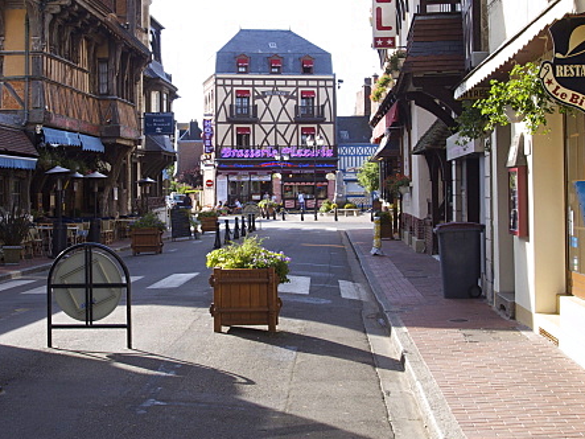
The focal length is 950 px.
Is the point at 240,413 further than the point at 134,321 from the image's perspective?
No

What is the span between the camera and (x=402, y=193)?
1350 inches

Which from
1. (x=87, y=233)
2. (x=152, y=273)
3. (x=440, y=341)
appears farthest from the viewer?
(x=87, y=233)

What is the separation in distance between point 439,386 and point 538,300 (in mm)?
3214

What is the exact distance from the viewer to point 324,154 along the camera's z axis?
76.8 meters

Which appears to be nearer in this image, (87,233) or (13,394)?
(13,394)

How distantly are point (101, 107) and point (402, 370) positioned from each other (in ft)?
83.3

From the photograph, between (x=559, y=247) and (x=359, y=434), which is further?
(x=559, y=247)

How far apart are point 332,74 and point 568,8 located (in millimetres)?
71959

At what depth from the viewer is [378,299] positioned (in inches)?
607

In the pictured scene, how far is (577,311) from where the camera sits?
9.75 meters

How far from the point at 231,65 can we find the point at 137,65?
3906 cm

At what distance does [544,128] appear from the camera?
9.62 metres

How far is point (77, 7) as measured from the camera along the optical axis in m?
28.3

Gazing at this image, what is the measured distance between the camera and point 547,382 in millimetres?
8500

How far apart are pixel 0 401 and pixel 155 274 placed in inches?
467

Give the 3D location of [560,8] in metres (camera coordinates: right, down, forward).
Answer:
(2.04, -1.61, 7.25)

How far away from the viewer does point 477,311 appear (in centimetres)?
1338

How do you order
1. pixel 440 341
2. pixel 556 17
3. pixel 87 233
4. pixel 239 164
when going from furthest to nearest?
pixel 239 164 → pixel 87 233 → pixel 440 341 → pixel 556 17

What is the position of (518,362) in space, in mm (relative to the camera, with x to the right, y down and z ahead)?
(2155, 1356, 9406)

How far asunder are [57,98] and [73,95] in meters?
1.87

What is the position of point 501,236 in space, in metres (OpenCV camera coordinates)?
(2.91, 0.22, 13.56)

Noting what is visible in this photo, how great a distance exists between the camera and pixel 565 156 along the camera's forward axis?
420 inches
